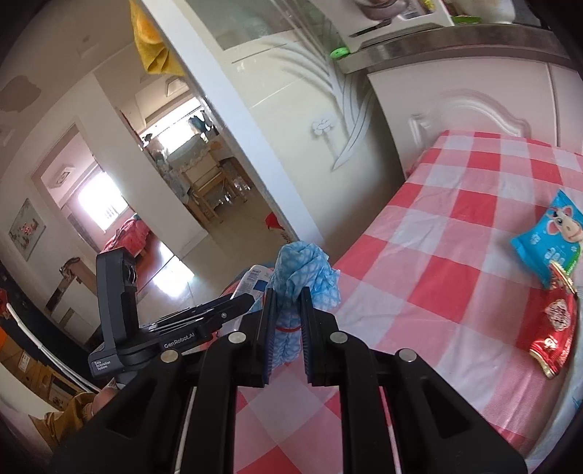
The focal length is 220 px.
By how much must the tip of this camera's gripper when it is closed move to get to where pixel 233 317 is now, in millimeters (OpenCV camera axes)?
(-54, 40, 71)

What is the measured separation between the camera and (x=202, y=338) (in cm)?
15.3

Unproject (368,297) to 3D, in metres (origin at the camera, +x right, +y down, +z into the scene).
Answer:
(0.077, 0.057, 0.198)

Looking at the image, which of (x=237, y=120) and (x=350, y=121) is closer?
(x=237, y=120)

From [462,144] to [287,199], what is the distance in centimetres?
35.0

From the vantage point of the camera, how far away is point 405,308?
16.9cm

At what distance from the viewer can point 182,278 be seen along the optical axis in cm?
183.7

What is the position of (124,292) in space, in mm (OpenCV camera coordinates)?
(-136, 45, 145)

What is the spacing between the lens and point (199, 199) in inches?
87.62

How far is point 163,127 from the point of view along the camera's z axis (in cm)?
380.4

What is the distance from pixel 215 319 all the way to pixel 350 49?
0.53 m

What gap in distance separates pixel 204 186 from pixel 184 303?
1.20 metres

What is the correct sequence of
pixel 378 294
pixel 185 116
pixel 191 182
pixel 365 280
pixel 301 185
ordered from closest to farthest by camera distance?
1. pixel 378 294
2. pixel 365 280
3. pixel 301 185
4. pixel 191 182
5. pixel 185 116

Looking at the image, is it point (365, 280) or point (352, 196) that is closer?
point (365, 280)

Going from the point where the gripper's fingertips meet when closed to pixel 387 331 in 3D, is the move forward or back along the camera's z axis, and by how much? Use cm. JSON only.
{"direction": "forward", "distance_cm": 3.4}

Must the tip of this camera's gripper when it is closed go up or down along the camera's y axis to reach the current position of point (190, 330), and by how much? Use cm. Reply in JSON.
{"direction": "down", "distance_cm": 3.5}

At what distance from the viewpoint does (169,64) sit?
32.8 centimetres

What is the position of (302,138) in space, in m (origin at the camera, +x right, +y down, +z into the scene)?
(0.029, -0.214, 0.445)

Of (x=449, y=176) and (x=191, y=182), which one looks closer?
(x=449, y=176)

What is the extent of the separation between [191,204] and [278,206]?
211.5 cm

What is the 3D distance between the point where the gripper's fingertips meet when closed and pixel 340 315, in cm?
9.5

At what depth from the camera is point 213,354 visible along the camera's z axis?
0.07m

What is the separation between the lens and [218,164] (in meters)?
2.17

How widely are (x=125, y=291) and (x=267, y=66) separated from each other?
18.08 inches

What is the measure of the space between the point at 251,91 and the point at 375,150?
0.37 m

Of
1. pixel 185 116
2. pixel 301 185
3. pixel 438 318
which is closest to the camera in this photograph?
pixel 438 318

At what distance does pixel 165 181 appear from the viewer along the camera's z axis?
6.573 feet
